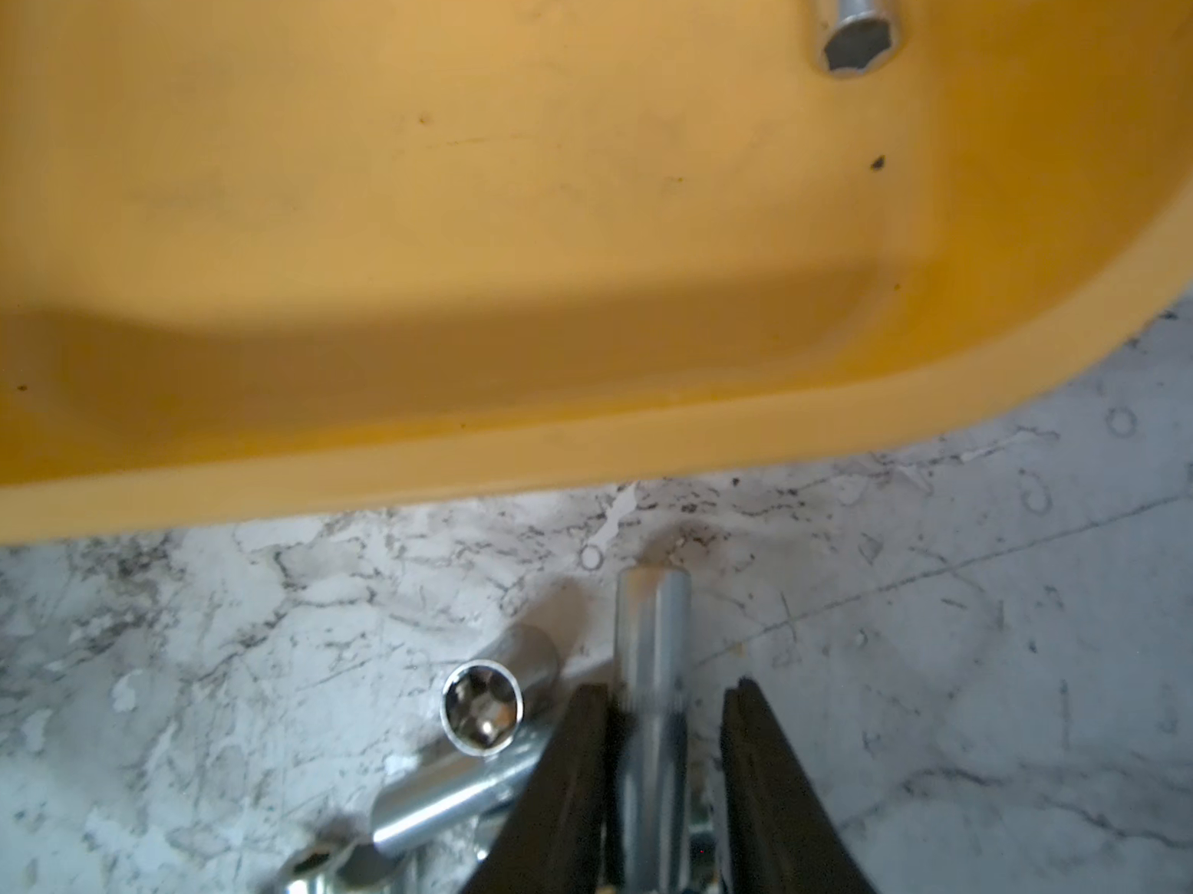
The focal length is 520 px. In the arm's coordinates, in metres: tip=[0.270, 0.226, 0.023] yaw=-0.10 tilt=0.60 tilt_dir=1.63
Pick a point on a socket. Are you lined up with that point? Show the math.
Socket: pixel (652, 653)
Going straight down, the gripper lands at: (672, 720)
Offset right in the picture ≈ -0.002 m
Offset up in the picture ≈ 0.014 m
Picture right, in the arm's axes = (cos(yaw), sin(yaw)) = (cos(-0.10), sin(-0.10)) = (0.995, -0.100)
Picture up, in the arm's axes = (-sin(yaw), cos(yaw)) = (0.100, 0.995)
Move = offset right × picture right + offset up × picture up = -0.002 × (0.995, -0.100) + 0.014 × (0.100, 0.995) = (-0.001, 0.014) m
New position = tip + move = (0.270, 0.226) + (-0.001, 0.014) = (0.269, 0.240) m
Distance to move = √((-0.001)² + 0.014²) = 0.014 m
Lined up (within 0.02 m)? 0.014 < 0.02, so yes
